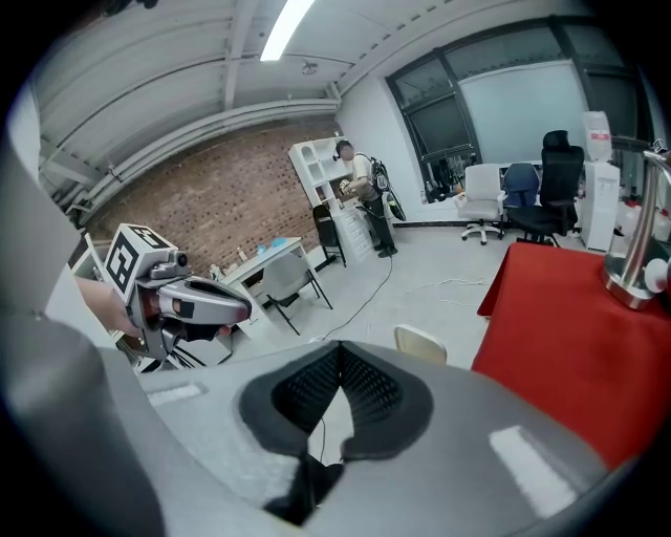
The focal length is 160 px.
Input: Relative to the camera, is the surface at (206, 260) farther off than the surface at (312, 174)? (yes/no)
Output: No
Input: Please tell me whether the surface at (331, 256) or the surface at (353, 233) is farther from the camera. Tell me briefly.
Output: I'd go with the surface at (331, 256).
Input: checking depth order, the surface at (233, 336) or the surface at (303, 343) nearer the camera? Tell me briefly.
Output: That's the surface at (303, 343).
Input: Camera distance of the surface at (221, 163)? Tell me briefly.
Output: 1.59 m.
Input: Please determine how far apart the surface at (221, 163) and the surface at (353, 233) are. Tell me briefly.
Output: Best guess: 2.05 m.
